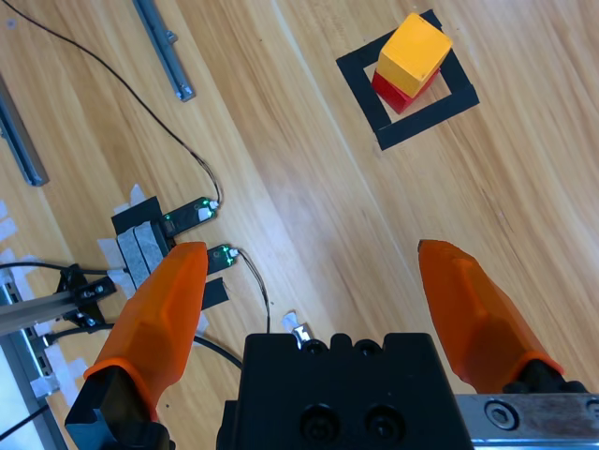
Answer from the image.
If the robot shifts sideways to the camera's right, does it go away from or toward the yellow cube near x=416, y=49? Toward.
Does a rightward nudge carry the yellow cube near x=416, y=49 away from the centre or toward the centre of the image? Away from the centre.
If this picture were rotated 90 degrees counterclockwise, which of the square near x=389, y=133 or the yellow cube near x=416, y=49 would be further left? The yellow cube.
